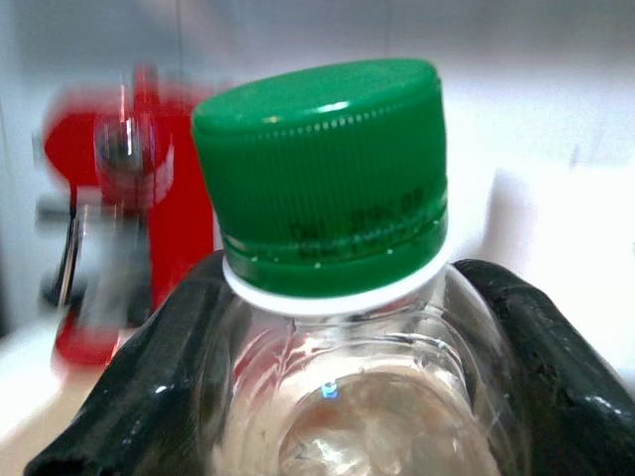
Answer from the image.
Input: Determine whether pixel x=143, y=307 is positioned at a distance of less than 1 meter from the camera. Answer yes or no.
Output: yes
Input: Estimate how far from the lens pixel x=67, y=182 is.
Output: 0.374 meters from the camera.
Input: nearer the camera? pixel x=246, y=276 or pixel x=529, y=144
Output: Pixel x=246, y=276 sits closer.
